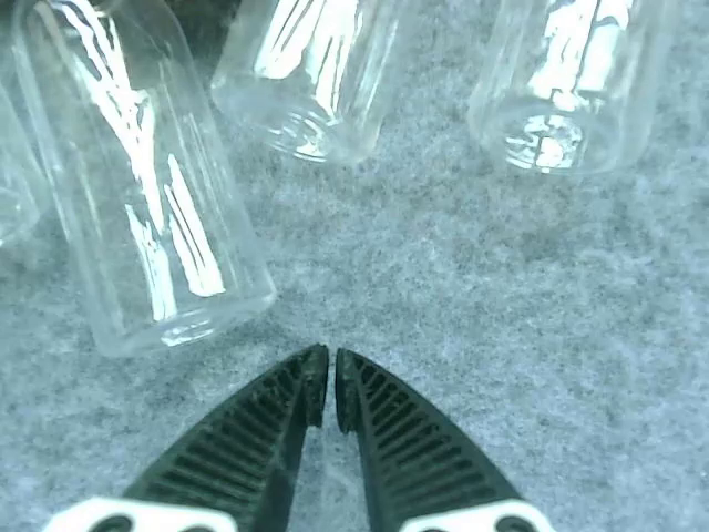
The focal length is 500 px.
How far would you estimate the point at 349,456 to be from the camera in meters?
0.132

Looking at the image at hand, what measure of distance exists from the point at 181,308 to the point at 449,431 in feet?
0.272

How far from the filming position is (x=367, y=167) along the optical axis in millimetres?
144

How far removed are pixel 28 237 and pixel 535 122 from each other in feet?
0.491

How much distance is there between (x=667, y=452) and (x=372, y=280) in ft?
0.290

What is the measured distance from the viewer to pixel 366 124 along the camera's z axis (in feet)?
0.477

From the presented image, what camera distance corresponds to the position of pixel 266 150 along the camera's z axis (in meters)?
0.146

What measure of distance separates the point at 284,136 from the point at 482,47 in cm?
6.4

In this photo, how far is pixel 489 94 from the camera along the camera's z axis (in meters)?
0.145

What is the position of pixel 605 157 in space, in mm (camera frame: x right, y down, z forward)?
(67, -31, 141)

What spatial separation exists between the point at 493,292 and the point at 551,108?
0.056 metres

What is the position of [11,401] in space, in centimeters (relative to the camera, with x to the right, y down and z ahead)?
(-9.8, 3.7, 13.8)

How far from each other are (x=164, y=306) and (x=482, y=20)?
0.124 m

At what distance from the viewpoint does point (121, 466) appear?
0.134 metres

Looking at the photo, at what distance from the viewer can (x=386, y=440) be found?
95mm

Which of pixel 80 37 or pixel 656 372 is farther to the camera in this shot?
pixel 80 37

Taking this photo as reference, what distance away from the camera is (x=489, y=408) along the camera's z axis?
133 millimetres

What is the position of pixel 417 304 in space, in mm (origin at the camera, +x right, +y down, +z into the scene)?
(14, 10, 138)

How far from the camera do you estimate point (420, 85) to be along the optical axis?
0.147m
